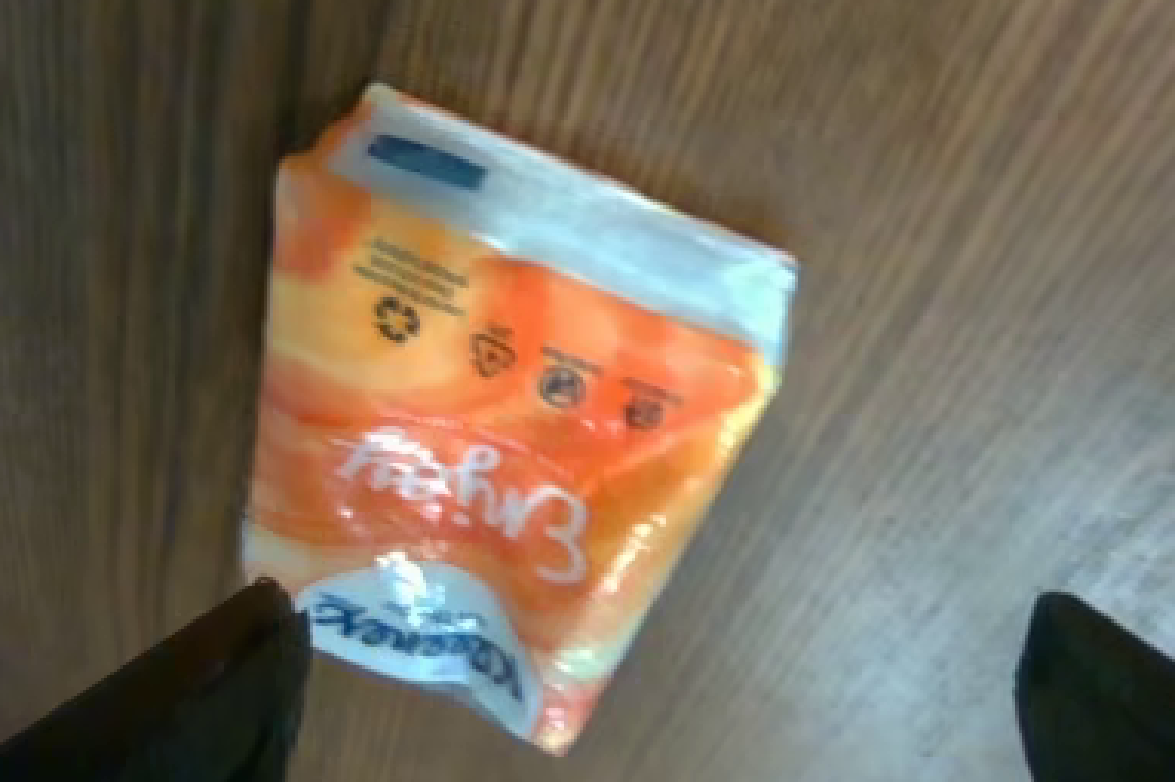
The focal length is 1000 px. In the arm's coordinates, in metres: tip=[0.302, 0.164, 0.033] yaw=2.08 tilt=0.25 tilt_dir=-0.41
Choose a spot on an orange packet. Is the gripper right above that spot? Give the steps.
Orange packet: pixel (526, 329)
Spot straight below the gripper: (688, 507)
Offset right in the picture ≈ -0.018 m
Offset up in the picture ≈ 0.018 m
Picture right, in the arm's axes = (cos(yaw), sin(yaw)) = (cos(2.08), sin(2.08)) = (-0.487, 0.873)
Picture up, in the arm's axes = (-sin(yaw), cos(yaw)) = (-0.873, -0.487)
Move = offset right × picture right + offset up × picture up = -0.018 × (-0.487, 0.873) + 0.018 × (-0.873, -0.487) = (-0.007, -0.024) m
Goal = tip + move = (0.302, 0.164) + (-0.007, -0.024) = (0.295, 0.140) m
Distance to move = √((-0.007)² + (-0.024)²) = 0.025 m
Lined up (within 0.02 m)? 0.025 ≥ 0.02, so no
